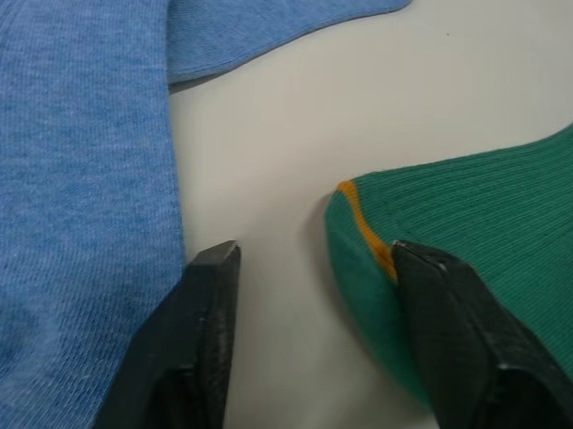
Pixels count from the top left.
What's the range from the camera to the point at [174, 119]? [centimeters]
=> It's about 12.3 centimeters away.
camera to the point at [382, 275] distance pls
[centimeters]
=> Maybe 9.3 centimeters.
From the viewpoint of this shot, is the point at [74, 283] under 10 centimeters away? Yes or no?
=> yes
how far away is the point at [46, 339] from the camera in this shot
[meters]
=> It's roughly 0.078 meters from the lens.
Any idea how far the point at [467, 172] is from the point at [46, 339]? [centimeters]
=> About 13.3 centimeters apart.
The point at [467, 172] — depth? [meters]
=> About 0.129 meters from the camera.
